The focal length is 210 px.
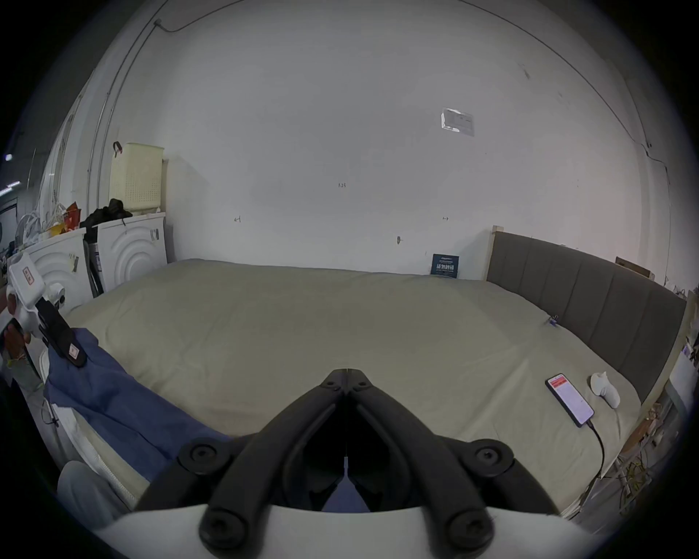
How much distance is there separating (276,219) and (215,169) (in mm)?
571

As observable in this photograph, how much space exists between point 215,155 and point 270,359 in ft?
4.38

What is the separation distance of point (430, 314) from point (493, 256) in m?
0.74

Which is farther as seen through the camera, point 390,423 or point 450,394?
point 450,394

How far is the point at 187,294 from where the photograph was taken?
64.5 centimetres

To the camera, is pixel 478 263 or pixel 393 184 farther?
pixel 478 263

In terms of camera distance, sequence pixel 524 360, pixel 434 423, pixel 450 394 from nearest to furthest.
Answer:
1. pixel 434 423
2. pixel 450 394
3. pixel 524 360

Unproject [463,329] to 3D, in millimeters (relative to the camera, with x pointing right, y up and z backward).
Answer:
(339, -148, -547)

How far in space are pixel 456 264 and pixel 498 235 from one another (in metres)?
0.32

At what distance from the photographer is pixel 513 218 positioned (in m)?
1.05

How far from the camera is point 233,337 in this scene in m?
0.45

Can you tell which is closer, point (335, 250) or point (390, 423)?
point (390, 423)

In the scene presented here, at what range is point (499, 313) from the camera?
0.62 metres

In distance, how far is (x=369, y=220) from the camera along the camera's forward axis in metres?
1.11

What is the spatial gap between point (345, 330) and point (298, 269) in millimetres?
626

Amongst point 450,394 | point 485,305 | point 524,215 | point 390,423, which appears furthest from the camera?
point 524,215

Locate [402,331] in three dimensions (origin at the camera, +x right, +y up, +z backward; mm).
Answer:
(146, -141, -543)

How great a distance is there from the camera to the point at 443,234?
111.5 centimetres

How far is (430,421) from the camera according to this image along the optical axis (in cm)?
27.1

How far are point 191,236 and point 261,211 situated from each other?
59.4 centimetres

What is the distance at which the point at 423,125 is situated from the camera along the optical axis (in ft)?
3.03

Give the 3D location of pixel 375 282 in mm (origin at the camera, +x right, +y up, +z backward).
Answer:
(116, -14, -931)

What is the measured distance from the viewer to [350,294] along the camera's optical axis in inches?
30.67
